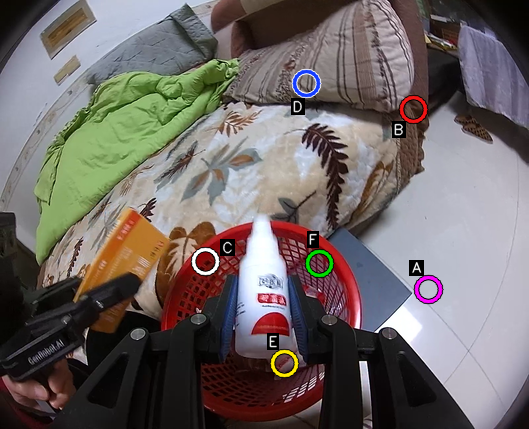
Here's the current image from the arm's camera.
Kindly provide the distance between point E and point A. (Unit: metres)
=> approximately 0.530 m
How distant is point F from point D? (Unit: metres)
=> approximately 0.373 m
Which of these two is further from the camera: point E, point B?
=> point B
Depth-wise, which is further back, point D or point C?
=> point D
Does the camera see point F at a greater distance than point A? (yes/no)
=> no
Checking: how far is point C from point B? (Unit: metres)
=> approximately 0.512 m
